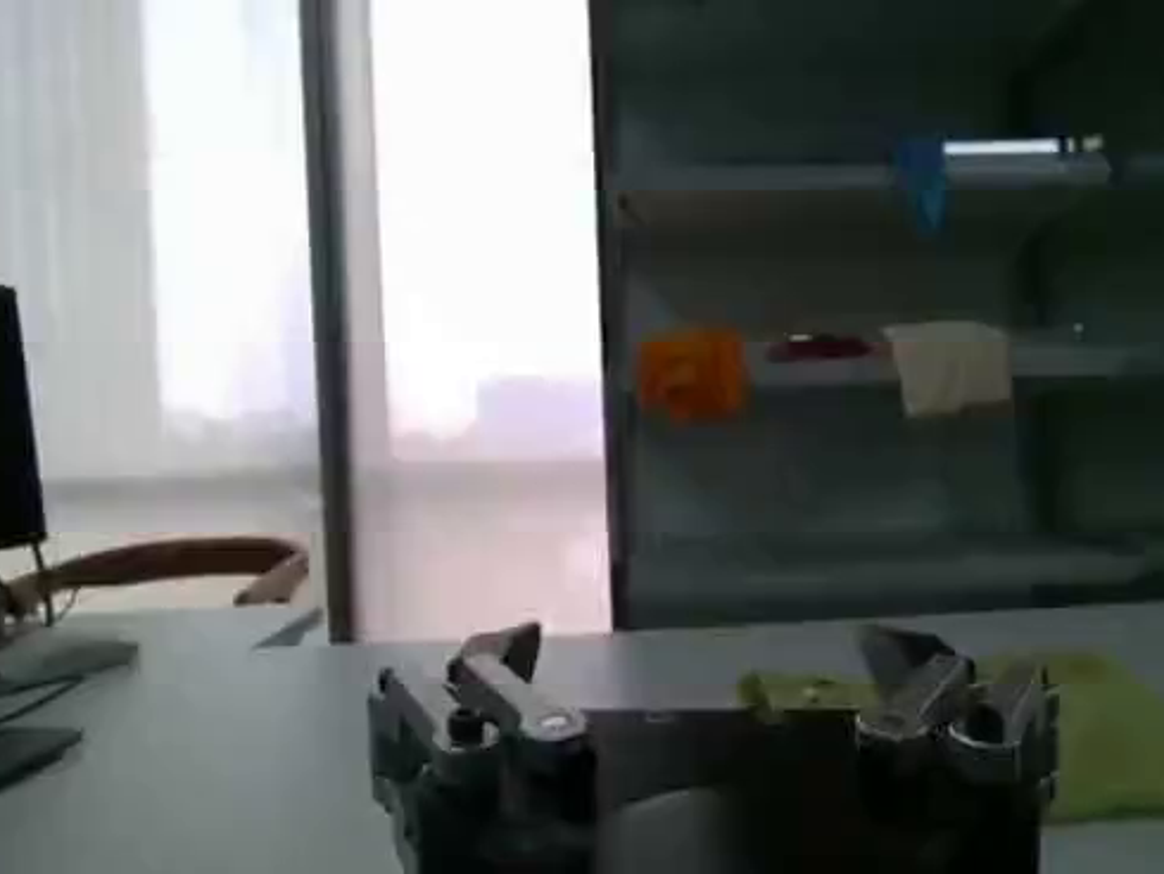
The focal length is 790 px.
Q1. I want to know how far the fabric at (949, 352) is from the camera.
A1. 133.6 centimetres.

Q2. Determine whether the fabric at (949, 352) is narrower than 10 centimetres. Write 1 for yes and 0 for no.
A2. 0

